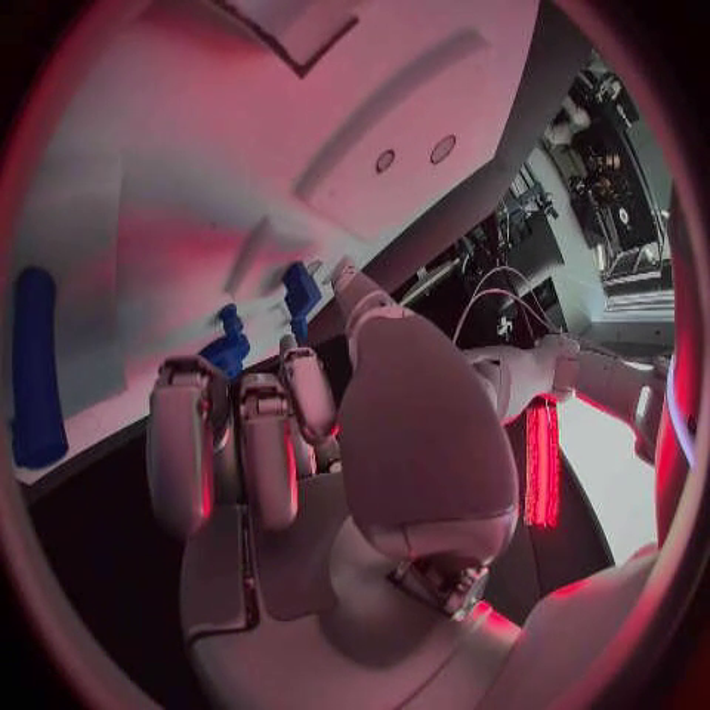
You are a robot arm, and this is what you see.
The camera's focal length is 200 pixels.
<question>What distance is point column 481, row 243 from the camera at in inches? Leave out the unit.</question>
<answer>25.5</answer>
<question>i need the depth for point column 323, row 272
Measure in inches. Leave out the unit.</question>
<answer>6.6</answer>
<question>Work out whether point column 352, row 182 or point column 266, row 336 is the more distant one.</question>
<answer>point column 266, row 336</answer>
<question>Camera distance of point column 191, row 231 in inches? Leave out the unit.</question>
<answer>2.4</answer>
<question>How far into the scene is point column 434, row 198, counting from the camera in inches? Leave out the unit.</question>
<answer>6.7</answer>
